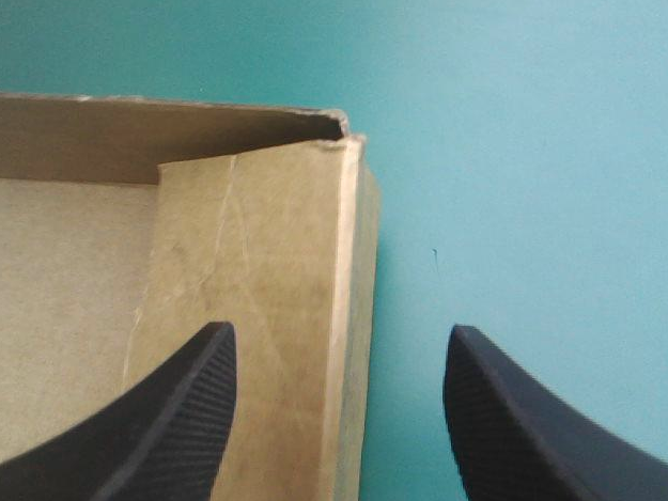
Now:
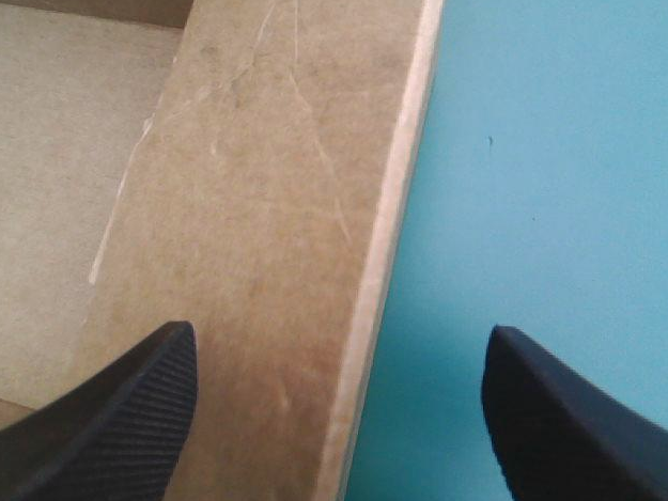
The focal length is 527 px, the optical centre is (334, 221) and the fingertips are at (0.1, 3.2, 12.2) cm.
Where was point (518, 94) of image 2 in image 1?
[451, 214]
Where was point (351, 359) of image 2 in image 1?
[330, 411]
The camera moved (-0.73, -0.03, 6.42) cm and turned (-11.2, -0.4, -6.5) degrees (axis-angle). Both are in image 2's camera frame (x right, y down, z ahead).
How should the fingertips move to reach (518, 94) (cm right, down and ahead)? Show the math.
Match in image 1: (451, 214)
Lens distortion: small
With the camera's turn undone = (451, 214) rotated by (11.2, 0.4, 6.5) degrees = (463, 123)
Parallax in x = 463 - 518 = -55 px
Pixels from centre = 463 - 334 = 129 px
Depth = (focal length * move right - pixels from centre * move ahead) / parallax = (527 * (-0.73) - 129 * 6.42) / (-55) = (-384.71 - 828.18) / (-55) = -1212.89 / (-55) = 22.1 cm
Right of the camera = (x - centre x) * depth / focal length = (518 - 334) * 22.1 / 527 = 7.7 cm
Down from the camera = (y - centre y) * depth / focal length = (94 - 221) * 22.1 / 527 = -5.3 cm
Offset = (right, down, depth) - fingertips = (7.7, -5.3, 22.1) - (0.1, 3.2, 12.2) = (7.6, -8.5, 9.9) cm
Would the fingertips close on that exact spot? no
